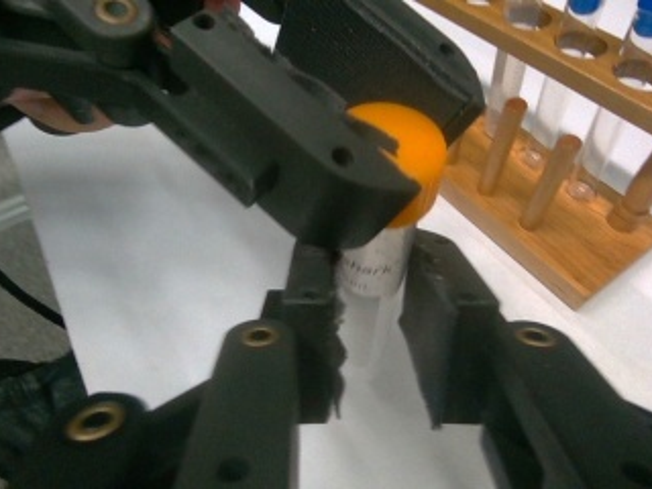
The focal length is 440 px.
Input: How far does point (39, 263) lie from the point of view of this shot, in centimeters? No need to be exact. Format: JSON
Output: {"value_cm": 103}
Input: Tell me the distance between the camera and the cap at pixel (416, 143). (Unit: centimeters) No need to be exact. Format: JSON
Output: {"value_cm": 6}
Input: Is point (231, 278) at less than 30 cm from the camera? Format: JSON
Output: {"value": true}
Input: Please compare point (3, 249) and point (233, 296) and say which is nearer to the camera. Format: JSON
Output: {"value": "point (233, 296)"}
